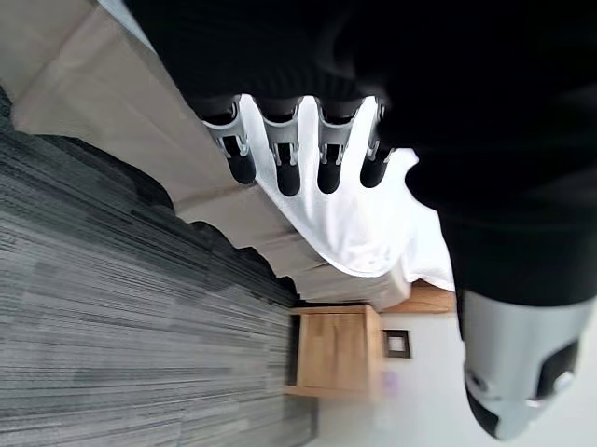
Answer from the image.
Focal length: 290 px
Question: how far away is the spot at pixel <215, 258> from the camera in this shot
Answer: 94.8 centimeters

Question: The spot at pixel <494, 408> — depth?
Answer: 11.9 centimeters

Question: Compared with the spot at pixel <276, 429>, is the spot at pixel <277, 105> closer to the camera? (yes/no)
Answer: yes

